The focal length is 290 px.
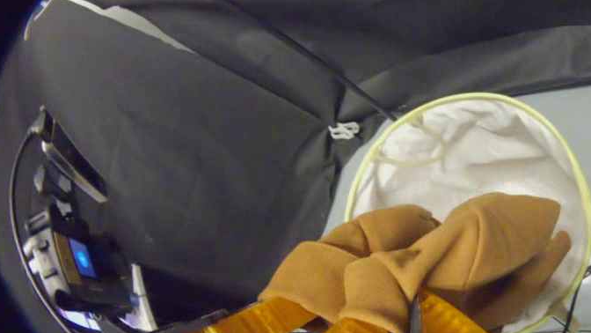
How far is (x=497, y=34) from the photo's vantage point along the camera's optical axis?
1.486 feet

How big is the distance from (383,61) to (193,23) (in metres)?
0.563

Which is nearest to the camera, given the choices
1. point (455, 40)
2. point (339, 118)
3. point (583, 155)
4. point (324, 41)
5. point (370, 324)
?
point (370, 324)

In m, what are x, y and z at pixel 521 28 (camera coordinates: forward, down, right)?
(0.405, -0.370, 0.452)

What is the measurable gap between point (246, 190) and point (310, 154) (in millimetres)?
299

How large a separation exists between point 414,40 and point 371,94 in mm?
237

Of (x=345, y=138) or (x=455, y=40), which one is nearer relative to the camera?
(x=455, y=40)

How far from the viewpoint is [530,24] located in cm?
38.0

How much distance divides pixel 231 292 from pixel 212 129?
716 millimetres

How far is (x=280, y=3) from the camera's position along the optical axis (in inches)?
21.44

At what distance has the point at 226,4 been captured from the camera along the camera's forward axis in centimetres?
46.9

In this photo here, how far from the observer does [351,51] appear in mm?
657

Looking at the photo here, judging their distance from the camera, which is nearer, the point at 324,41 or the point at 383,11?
the point at 383,11

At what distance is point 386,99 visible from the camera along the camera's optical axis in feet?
2.449

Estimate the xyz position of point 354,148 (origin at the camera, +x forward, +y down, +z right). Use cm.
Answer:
(104.3, -7.7, 22.1)

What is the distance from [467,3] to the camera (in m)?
0.414

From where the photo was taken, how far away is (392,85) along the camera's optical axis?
715mm

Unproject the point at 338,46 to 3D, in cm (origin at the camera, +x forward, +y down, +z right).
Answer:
(65.0, -34.1, 8.4)

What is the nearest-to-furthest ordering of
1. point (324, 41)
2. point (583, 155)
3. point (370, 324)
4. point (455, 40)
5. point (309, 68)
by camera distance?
point (370, 324)
point (583, 155)
point (455, 40)
point (324, 41)
point (309, 68)

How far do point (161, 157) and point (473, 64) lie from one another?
104.6 centimetres

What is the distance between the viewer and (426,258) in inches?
5.02

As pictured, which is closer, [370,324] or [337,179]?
[370,324]

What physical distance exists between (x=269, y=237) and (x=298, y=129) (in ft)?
1.642
